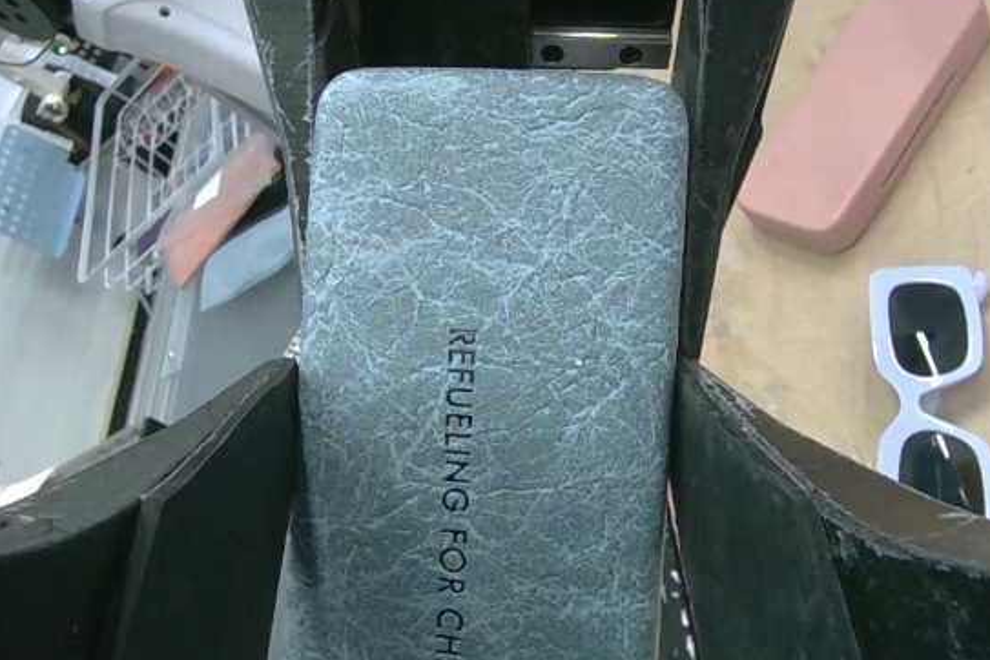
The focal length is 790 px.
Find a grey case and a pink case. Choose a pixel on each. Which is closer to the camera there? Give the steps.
Grey case: pixel (495, 232), depth ~ 13.4 cm
Pink case: pixel (826, 166), depth ~ 42.9 cm
Compare the depths: 13.4 < 42.9
Closer to the camera: grey case
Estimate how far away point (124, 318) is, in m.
2.752
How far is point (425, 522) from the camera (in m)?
0.134
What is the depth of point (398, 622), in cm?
13.4
